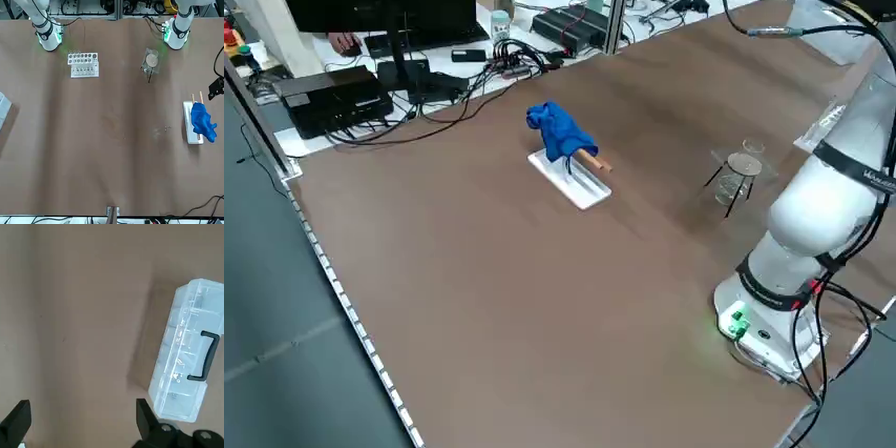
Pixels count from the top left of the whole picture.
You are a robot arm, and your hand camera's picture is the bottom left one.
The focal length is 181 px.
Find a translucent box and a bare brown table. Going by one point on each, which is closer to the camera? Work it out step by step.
Translucent box: pixel (192, 350), depth ≈ 46.0 cm
Bare brown table: pixel (62, 317), depth ≈ 56.1 cm
Depths: 46.0 < 56.1
Closer: translucent box
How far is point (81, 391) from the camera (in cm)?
59.6
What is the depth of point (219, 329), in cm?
44.3
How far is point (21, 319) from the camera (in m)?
0.568
